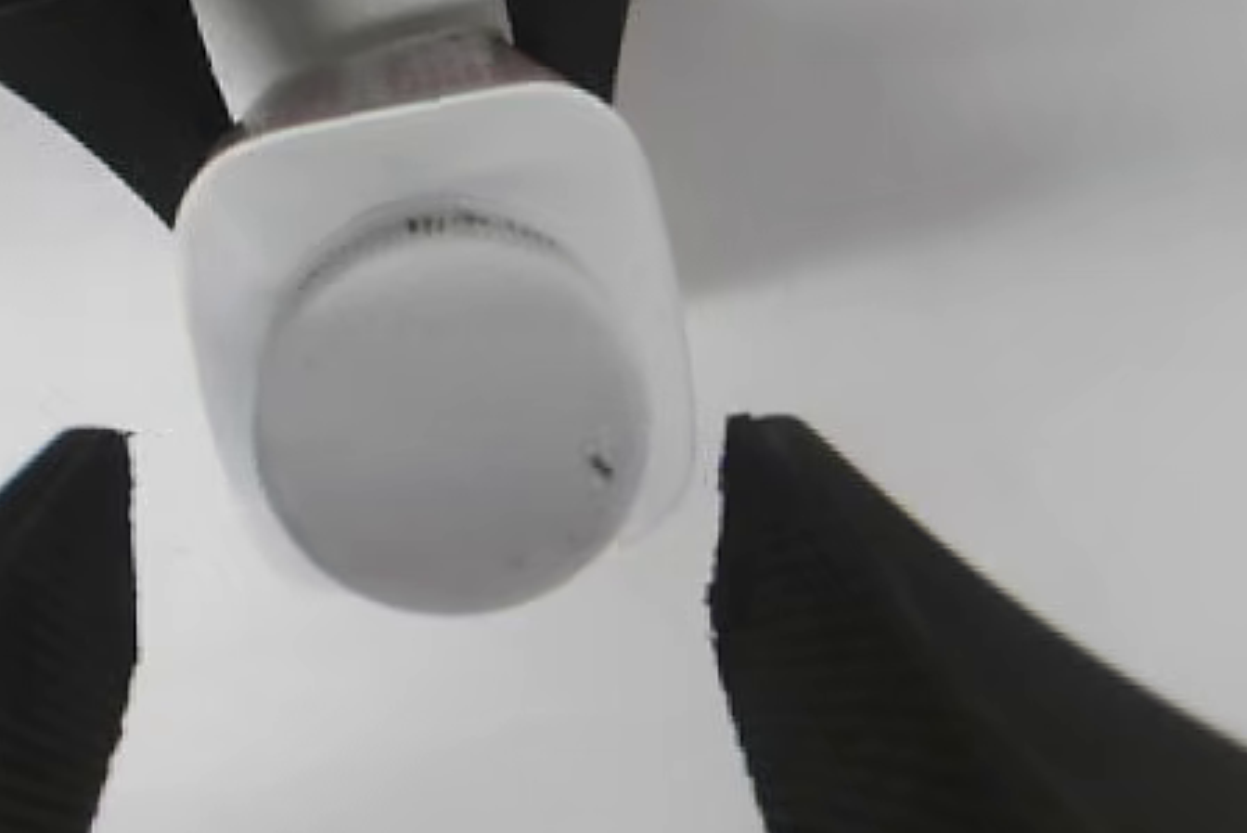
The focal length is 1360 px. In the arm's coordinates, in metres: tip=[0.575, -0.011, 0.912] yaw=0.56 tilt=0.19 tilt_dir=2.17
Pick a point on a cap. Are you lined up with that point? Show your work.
Cap: pixel (441, 416)
Going straight down, the gripper lands at: (432, 480)
Gap right in the picture: about 0.001 m
Gap up in the picture: about 0.006 m
Picture right, in the arm's axes = (cos(yaw), sin(yaw)) = (cos(0.56), sin(0.56)) = (0.847, 0.531)
Picture up, in the arm's axes = (-sin(yaw), cos(yaw)) = (-0.531, 0.847)
Move = gap right * picture right + gap up * picture up = 0.001 * (0.847, 0.531) + 0.006 * (-0.531, 0.847) = (-0.002, 0.006) m
New position = tip + move = (0.575, -0.011) + (-0.002, 0.006) = (0.573, -0.005) m
Length of the move = sqrt((-0.002)^2 + 0.006^2) = 0.006 m
Lined up (within 0.02 m)? 0.006 < 0.02, so yes
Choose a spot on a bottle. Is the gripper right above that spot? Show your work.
Bottle: pixel (622, 218)
Going straight down, the gripper lands at: (432, 480)
Gap right in the picture: about 0.022 m
Gap up in the picture: about 0.019 m
Picture right, in the arm's axes = (cos(yaw), sin(yaw)) = (cos(0.56), sin(0.56)) = (0.847, 0.531)
Picture up, in the arm's axes = (-sin(yaw), cos(yaw)) = (-0.531, 0.847)
Move = gap right * picture right + gap up * picture up = 0.022 * (0.847, 0.531) + 0.019 * (-0.531, 0.847) = (0.009, 0.028) m
New position = tip + move = (0.575, -0.011) + (0.009, 0.028) = (0.584, 0.017) m
Length of the move = sqrt(0.009^2 + 0.028^2) = 0.029 m
Lined up (within 0.02 m)? 0.029 >= 0.02, so no
